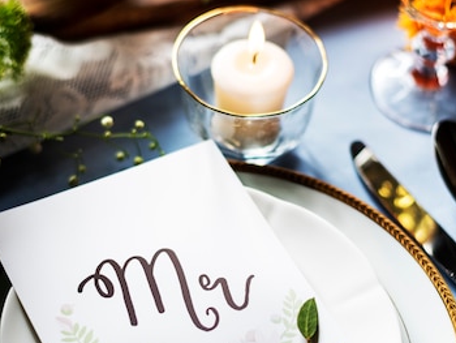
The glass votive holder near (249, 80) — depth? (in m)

Close to 0.799 meters.

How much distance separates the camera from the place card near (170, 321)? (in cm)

About 67.6 centimeters from the camera.

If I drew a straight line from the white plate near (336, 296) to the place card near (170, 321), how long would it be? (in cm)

About 9.0 centimeters, straight-line.

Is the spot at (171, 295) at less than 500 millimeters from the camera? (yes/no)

no

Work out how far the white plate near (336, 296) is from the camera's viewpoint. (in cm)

Approximately 69.3 centimeters.

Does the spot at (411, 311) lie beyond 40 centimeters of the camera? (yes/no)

yes

